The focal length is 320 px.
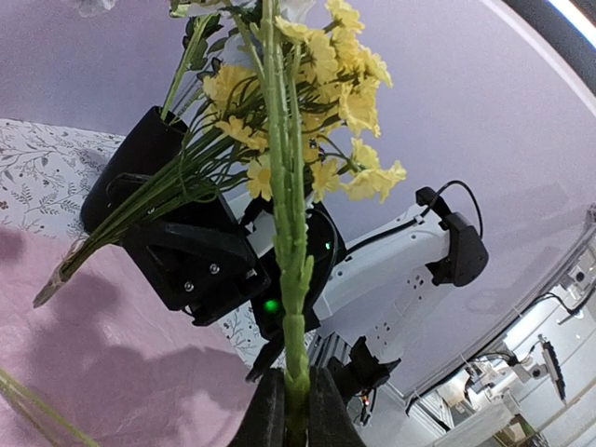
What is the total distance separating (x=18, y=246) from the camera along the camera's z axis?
11.50 inches

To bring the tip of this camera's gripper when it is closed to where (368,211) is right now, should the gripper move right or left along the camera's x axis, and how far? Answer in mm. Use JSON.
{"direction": "right", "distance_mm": 171}

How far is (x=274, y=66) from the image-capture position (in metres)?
0.099

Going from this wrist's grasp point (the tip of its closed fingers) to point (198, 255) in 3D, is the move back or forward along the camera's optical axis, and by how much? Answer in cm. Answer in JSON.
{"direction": "forward", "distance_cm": 7.7}

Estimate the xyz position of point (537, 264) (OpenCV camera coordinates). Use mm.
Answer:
(607, 112, 629)

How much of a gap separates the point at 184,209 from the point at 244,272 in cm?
5.9

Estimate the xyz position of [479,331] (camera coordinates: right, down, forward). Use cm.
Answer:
(46.8, 28.4, 68.2)

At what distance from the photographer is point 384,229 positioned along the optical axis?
0.360 m

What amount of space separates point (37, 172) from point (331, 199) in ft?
2.041

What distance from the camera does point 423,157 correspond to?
68.6 centimetres

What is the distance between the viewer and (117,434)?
23.3 cm

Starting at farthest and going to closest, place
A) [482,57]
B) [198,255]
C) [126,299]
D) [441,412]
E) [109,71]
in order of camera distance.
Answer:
[441,412] > [482,57] > [109,71] > [126,299] > [198,255]

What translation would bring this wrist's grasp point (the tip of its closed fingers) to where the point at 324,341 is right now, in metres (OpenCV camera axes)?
(0.070, 0.239, 0.625)

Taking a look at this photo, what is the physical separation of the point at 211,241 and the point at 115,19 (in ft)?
1.854

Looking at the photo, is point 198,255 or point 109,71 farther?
point 109,71

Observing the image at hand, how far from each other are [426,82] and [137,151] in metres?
0.636

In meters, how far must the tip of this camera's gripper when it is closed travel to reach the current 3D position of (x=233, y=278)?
0.120

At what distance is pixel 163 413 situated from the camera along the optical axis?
0.292 m

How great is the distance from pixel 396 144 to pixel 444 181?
0.465ft

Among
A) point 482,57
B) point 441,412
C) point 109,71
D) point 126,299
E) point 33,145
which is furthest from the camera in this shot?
point 441,412

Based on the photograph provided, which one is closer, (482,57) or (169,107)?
(169,107)

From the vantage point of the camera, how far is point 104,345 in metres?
0.304

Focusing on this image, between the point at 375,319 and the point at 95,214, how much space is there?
66.3 centimetres

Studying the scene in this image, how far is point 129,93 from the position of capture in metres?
0.644

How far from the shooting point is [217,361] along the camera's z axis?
0.422m

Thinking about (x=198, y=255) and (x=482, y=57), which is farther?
(x=482, y=57)

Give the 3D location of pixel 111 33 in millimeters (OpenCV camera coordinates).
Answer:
(-358, -362, 472)
